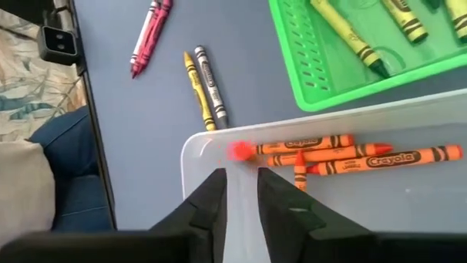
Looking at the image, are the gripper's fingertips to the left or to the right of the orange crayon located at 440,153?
Left
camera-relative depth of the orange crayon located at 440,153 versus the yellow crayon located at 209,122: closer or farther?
Closer
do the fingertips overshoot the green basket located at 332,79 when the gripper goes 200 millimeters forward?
Yes
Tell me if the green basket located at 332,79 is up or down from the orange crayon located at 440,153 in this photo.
Up
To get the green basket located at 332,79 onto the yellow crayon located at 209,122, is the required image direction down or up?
Down
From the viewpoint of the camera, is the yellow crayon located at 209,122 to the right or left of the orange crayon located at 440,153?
Left
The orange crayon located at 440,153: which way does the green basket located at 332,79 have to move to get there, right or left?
Right
